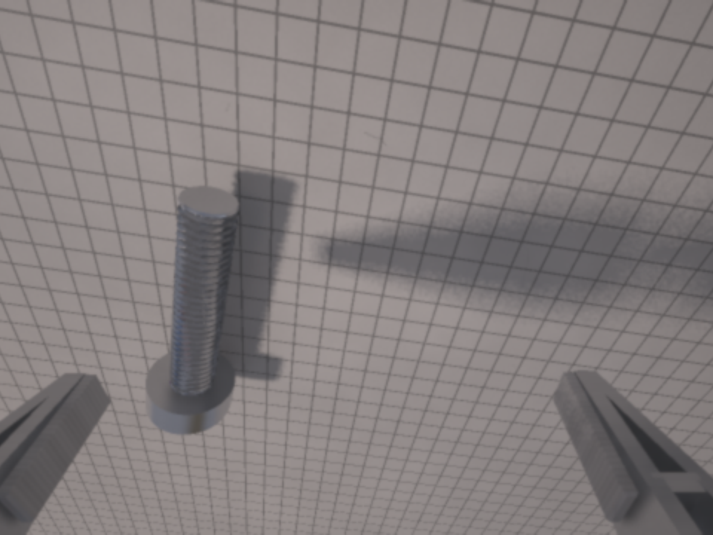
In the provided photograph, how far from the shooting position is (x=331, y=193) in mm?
124

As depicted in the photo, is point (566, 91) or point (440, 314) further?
point (440, 314)

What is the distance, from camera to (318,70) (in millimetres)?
105

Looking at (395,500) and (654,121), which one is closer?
(654,121)

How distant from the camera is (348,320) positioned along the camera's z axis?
6.01 inches

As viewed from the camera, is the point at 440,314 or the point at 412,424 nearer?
the point at 440,314

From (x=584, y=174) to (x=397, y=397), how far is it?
113mm

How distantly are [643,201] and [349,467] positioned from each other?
0.175 m

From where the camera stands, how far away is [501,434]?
7.33 inches

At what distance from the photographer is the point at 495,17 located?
0.096 meters

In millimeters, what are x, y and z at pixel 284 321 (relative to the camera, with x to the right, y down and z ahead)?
(-27, 20, 155)

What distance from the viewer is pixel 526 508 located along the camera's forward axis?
0.222 meters

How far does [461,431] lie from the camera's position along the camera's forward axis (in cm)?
18.7

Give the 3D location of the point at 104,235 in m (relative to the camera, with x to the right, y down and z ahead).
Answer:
(-0.083, -0.010, 0.138)

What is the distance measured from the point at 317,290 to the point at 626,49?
11.1 cm

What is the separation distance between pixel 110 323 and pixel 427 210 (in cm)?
12.7

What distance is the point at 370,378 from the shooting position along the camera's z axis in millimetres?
170
